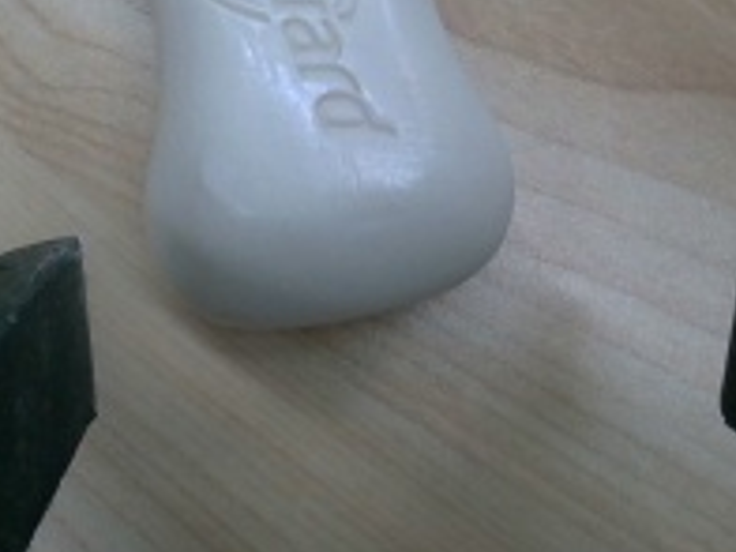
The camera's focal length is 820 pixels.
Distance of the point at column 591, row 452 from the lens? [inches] 5.1 in
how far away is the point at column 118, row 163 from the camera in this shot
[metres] 0.130 m
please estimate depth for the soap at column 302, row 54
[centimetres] 10.1 cm
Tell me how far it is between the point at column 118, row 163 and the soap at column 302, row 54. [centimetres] 4.4 cm
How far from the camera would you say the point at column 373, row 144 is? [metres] 0.101 m
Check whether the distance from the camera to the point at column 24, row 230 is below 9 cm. Nope
